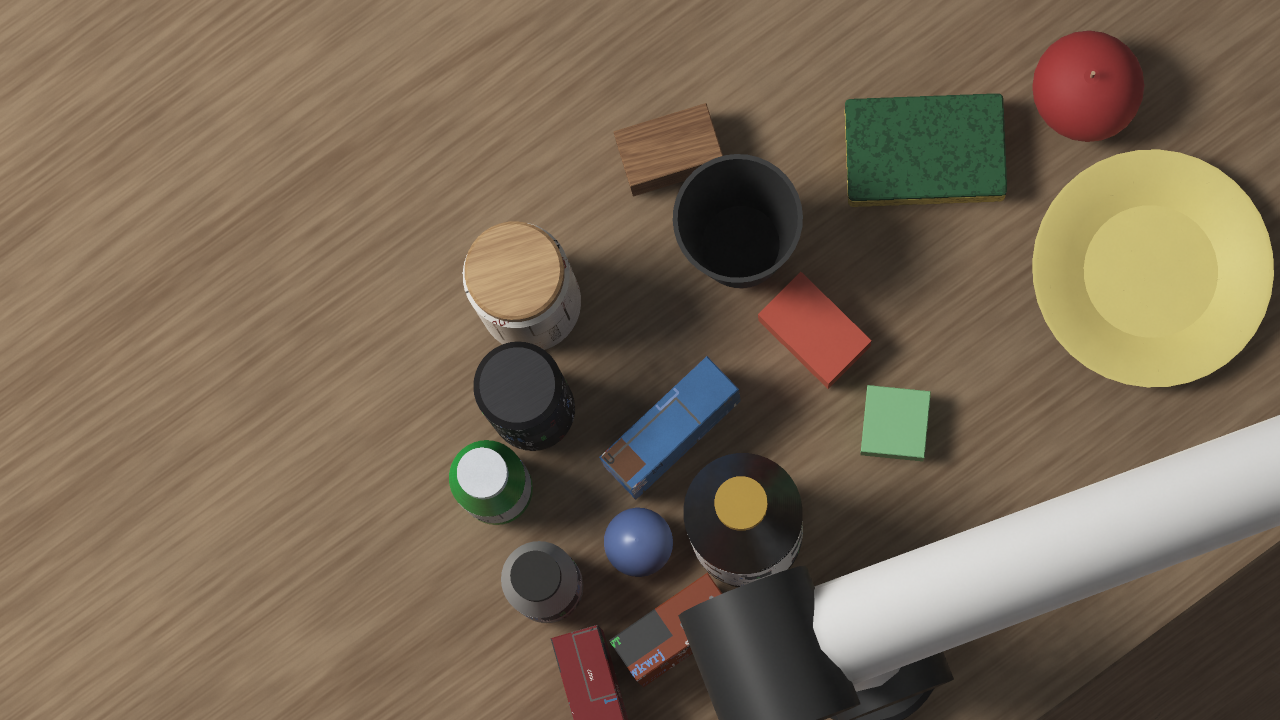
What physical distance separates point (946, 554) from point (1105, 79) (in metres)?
0.502

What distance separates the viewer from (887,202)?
94.03 inches

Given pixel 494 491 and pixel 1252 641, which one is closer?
pixel 494 491

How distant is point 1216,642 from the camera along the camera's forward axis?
308.7cm

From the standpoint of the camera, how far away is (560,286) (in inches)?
89.13

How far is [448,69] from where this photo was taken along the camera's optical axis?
2.426 metres

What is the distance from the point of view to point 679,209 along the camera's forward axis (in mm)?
2303

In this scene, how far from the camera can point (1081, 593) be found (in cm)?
195.5

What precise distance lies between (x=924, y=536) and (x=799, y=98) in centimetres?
28.8

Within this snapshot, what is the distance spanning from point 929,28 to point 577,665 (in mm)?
464

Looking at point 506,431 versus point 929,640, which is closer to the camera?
point 929,640

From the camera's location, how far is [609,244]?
240.7cm

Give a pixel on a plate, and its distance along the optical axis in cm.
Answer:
(1153, 268), 238.6 cm

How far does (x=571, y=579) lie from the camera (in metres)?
2.306

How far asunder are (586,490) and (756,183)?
221mm

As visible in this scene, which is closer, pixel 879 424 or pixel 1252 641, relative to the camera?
pixel 879 424

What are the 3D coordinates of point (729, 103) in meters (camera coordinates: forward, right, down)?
(2.415, 0.057, -0.162)

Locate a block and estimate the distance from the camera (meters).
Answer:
(895, 423), 2.361 meters

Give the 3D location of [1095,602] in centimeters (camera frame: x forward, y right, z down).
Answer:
(236.7, 28.2, 15.0)
